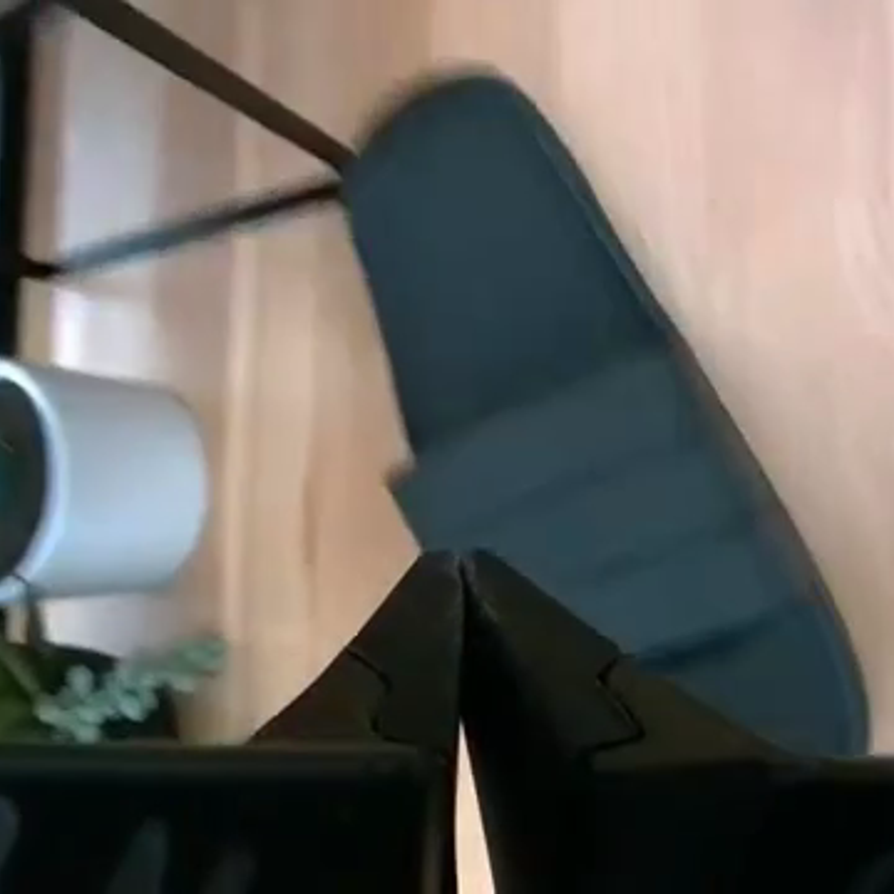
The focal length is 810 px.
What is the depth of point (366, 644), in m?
0.077
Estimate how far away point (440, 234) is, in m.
0.257
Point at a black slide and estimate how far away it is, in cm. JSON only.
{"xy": [587, 473], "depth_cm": 19.4}
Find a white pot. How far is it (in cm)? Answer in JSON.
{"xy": [100, 530], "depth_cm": 29.4}
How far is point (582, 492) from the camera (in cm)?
19.5
